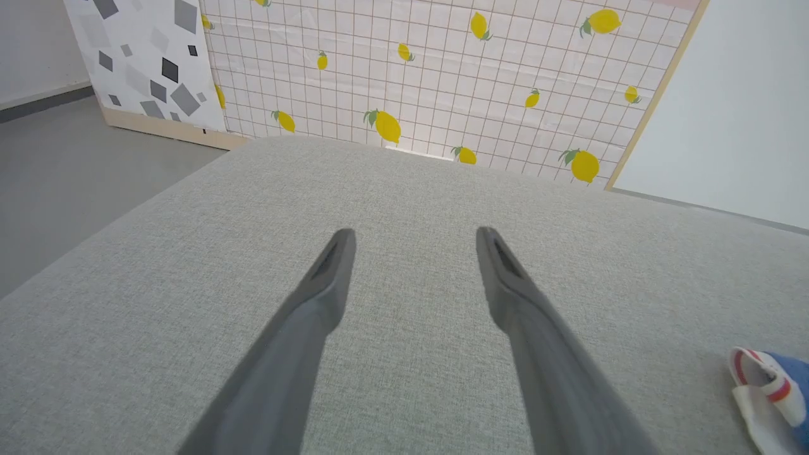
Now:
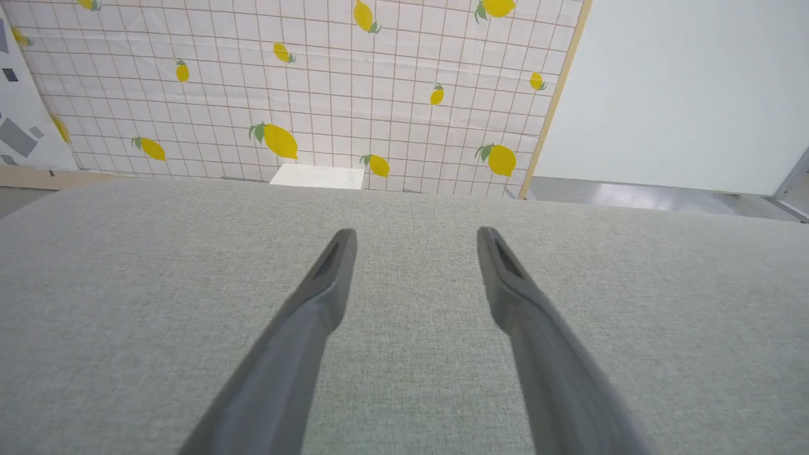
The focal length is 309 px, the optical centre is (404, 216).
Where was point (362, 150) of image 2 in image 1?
[455, 141]
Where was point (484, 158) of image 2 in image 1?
[567, 162]
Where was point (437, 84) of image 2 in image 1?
[534, 89]
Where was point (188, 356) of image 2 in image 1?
[396, 229]
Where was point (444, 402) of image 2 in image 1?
[549, 277]
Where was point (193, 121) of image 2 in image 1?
[321, 102]
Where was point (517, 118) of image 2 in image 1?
[606, 127]
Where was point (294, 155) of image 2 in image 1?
[396, 140]
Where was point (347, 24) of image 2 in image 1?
[463, 32]
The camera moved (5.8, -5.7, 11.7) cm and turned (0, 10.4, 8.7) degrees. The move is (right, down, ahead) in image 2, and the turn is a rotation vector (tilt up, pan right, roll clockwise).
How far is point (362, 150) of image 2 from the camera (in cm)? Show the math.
Same point in image 1: (455, 141)
Lens distortion: small
Corrected for the turn = (455, 141) rotated by (0, -10.4, -8.7) degrees = (387, 139)
Shift in x = 387 - 362 = 25 px
Pixels from centre = 387 - 404 = -17 px
Depth = (focal length × move right - pixels from centre × move ahead) / shift = (309 × 5.8 - (-17) × 11.7) / 25 = (1792.2 - (-198.9)) / 25 = 1991.1 / 25 = 79.6 cm
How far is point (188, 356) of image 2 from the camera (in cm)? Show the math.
Same point in image 1: (396, 229)
Lens distortion: small
Corrected for the turn = (396, 229) rotated by (0, -10.4, -8.7) degrees = (341, 235)
Shift in x = 341 - 188 = 153 px
Pixels from centre = 341 - 404 = -63 px
Depth = (focal length × move right - pixels from centre × move ahead) / shift = (309 × 5.8 - (-63) × 11.7) / 153 = (1792.2 - (-737.1)) / 153 = 2529.3 / 153 = 16.5 cm
